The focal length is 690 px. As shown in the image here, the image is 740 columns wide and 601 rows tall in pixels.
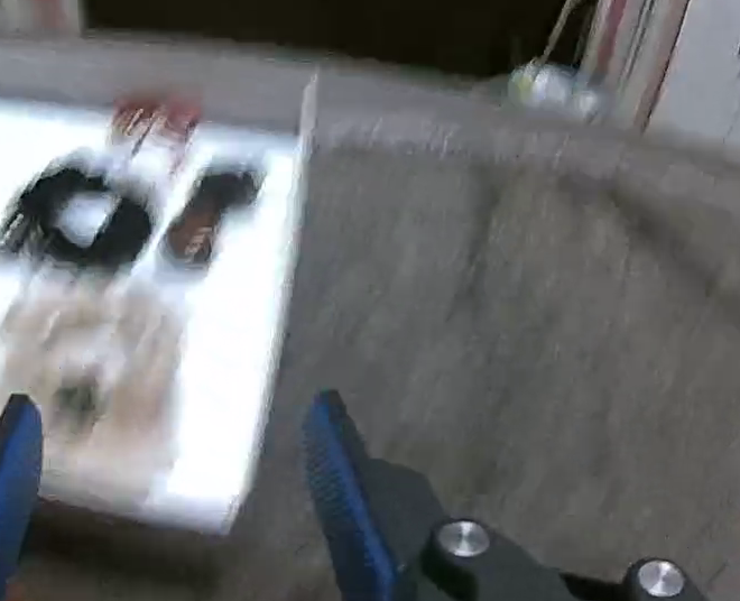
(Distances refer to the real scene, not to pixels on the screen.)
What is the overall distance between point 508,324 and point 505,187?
0.320ft

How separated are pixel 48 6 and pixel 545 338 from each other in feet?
5.68

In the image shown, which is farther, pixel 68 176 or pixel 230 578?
pixel 68 176

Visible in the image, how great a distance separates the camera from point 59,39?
0.41 m

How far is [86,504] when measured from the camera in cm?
17.9

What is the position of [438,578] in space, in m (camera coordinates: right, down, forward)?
(0.010, 0.034, 0.081)

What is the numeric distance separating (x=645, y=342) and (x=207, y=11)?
1.75 m

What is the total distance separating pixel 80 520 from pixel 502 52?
1.85m

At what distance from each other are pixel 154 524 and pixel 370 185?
0.22 metres

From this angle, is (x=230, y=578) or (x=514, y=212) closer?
(x=230, y=578)

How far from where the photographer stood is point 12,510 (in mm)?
86

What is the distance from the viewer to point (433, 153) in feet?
1.26

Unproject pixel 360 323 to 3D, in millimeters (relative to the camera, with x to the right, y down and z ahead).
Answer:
(-4, 9, 288)

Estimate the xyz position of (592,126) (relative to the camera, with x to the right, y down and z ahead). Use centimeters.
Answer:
(16.4, -11.6, 46.5)

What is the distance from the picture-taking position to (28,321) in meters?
0.23

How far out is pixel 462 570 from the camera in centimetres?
7.9

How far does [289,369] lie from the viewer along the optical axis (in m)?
0.26

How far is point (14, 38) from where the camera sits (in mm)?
409

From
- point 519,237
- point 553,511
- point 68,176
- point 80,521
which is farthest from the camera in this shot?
point 519,237

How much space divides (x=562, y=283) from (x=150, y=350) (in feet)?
0.65

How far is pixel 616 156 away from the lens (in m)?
0.42

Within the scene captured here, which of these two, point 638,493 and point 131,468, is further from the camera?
point 638,493

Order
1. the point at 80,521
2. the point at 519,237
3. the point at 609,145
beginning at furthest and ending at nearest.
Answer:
the point at 609,145, the point at 519,237, the point at 80,521
